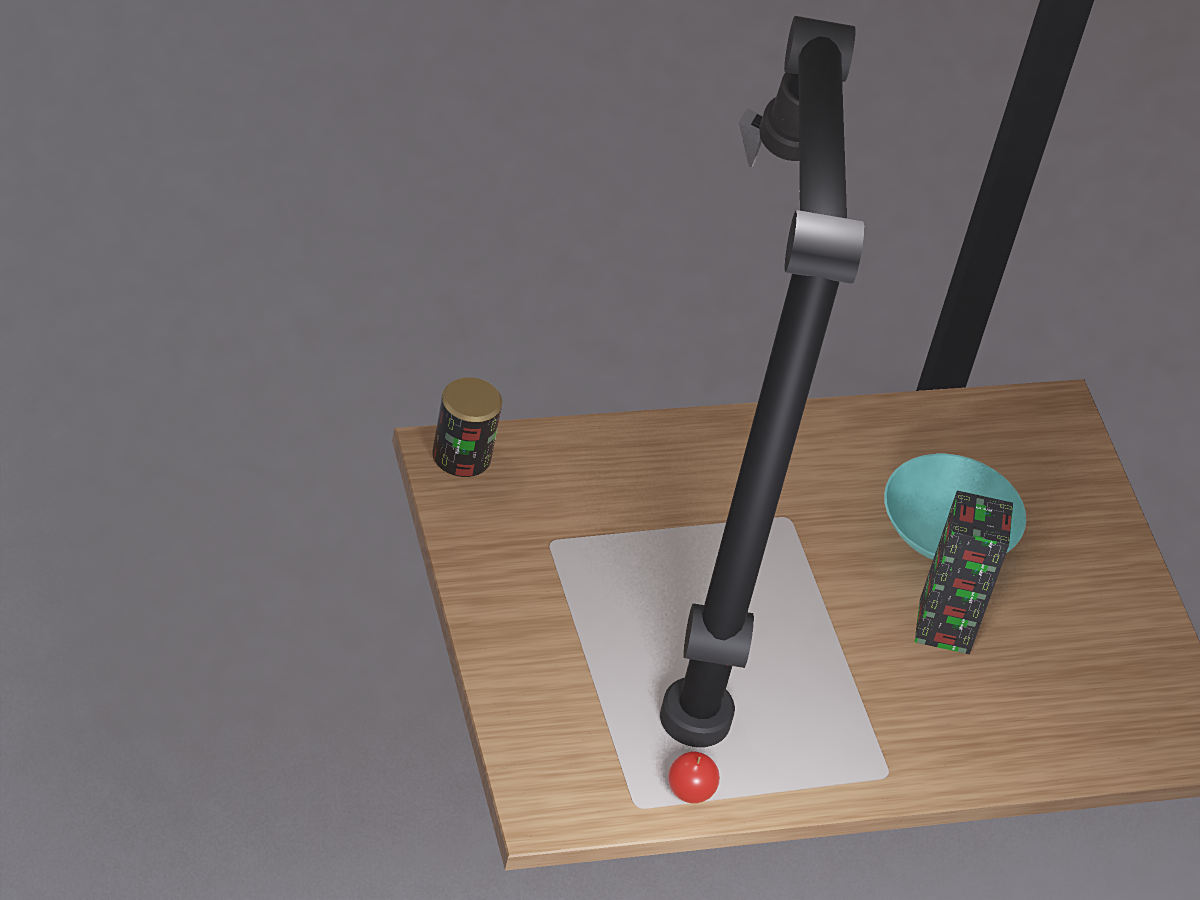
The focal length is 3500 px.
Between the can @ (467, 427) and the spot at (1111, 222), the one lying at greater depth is the spot at (1111, 222).
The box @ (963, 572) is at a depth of 4.15 metres.
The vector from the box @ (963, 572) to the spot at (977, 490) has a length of 0.28 metres.
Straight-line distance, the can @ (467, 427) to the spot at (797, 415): 0.65 metres.
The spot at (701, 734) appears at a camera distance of 4.07 metres.
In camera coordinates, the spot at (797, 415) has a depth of 3.72 metres.
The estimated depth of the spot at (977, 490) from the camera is 4.41 metres.
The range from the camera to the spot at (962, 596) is 4.18 metres.
